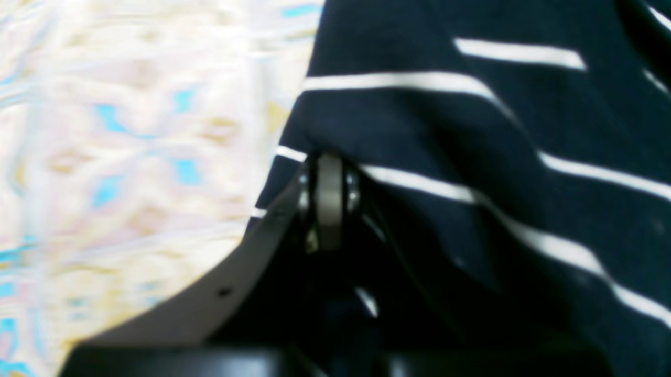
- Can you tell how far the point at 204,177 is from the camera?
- Roughly 116 millimetres.
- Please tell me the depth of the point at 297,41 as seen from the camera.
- I'd say 125 millimetres.
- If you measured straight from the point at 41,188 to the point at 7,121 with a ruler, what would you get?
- They're about 32 millimetres apart.
